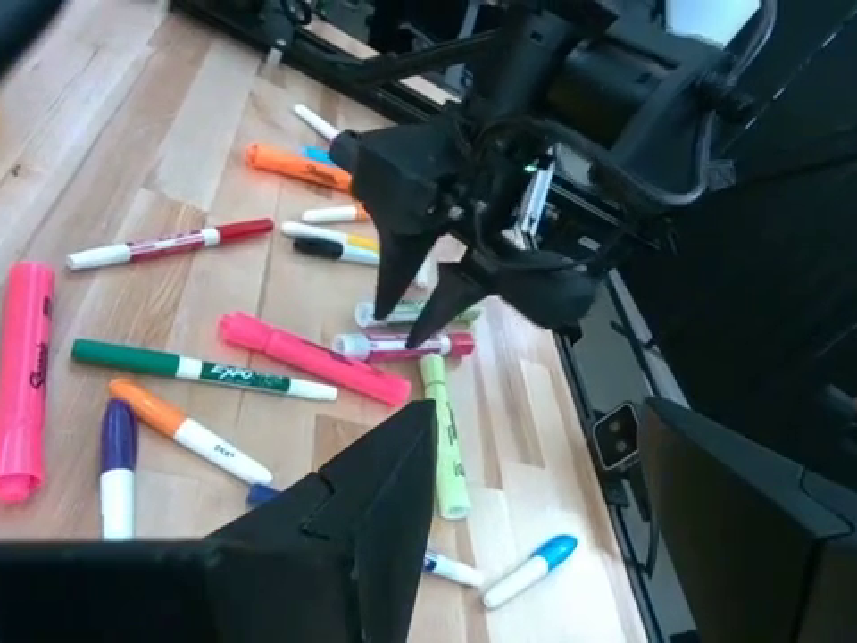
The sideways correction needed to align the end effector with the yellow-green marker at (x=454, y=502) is 3.3 cm left.
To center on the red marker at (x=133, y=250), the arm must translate left.
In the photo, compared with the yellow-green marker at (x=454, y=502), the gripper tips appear higher.
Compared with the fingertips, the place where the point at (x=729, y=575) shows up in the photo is lower.
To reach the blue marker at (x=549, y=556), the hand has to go right.
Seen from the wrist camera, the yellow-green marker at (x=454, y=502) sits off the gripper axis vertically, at 15.9 cm down.
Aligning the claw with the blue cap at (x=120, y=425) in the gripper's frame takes 18.1 cm left and 7.7 cm down.
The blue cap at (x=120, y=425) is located 23.8 cm from the end effector's fingertips.
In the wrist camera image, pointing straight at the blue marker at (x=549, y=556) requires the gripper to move down.
